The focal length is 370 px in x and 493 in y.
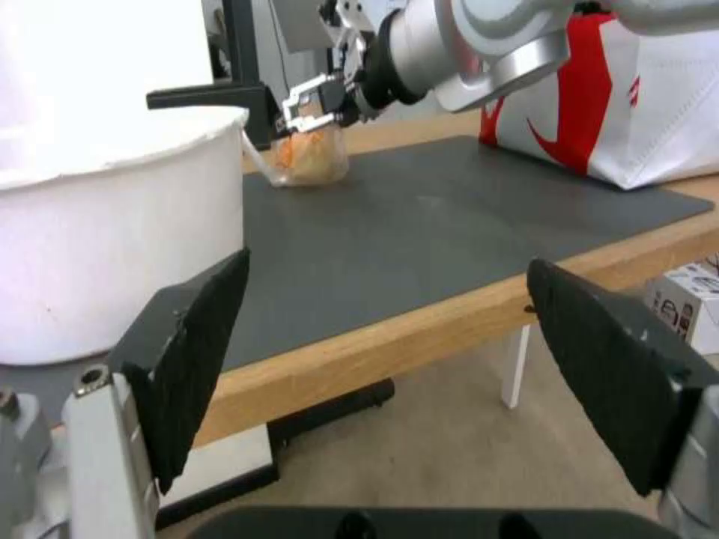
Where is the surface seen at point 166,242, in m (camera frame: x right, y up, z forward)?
(-0.117, 0.013, 0.222)

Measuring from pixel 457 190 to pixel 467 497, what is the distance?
2.682ft

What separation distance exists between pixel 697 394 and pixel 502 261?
0.745 feet

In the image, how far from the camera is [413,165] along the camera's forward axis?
0.53m

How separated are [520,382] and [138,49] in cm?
135.8

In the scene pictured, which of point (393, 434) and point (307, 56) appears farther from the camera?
point (307, 56)

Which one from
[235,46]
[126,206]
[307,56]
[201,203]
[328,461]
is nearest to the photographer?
[126,206]

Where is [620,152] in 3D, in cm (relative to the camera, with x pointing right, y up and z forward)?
(27.5, 9.3, 38.0)

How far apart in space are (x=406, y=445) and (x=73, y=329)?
3.536ft

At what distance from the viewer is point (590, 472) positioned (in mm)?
1033

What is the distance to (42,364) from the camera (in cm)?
22.1

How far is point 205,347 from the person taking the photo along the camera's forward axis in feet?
0.33

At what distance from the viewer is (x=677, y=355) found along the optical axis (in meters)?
0.08

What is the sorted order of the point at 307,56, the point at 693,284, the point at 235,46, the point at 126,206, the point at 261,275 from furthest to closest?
the point at 307,56 > the point at 693,284 > the point at 235,46 > the point at 261,275 > the point at 126,206

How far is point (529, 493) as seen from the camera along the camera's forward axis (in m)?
1.00

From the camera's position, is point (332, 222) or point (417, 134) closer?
point (332, 222)

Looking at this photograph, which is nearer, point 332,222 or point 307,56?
point 332,222

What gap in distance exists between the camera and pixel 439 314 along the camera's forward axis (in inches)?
9.70

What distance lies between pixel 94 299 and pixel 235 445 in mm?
967

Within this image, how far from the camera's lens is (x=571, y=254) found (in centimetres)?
29.6

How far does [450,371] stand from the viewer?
1.41 metres

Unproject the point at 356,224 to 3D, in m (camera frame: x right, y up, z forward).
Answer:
(-0.002, 0.035, 0.372)

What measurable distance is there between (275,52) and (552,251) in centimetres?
287.9
